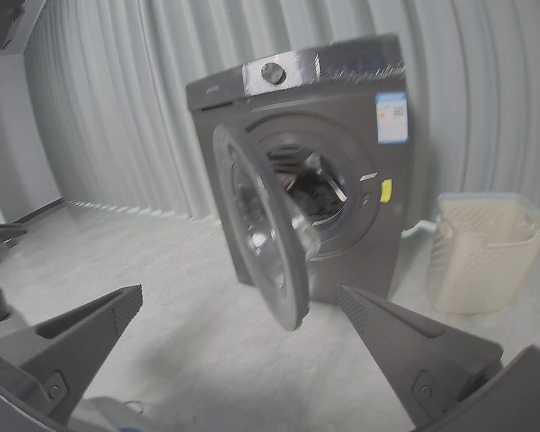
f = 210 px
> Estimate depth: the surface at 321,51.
37.7 cm
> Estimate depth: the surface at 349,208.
55.8 cm
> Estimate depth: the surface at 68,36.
100.4 cm
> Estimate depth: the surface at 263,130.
53.1 cm
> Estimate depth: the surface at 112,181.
176.1 cm
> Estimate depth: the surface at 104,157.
162.2 cm
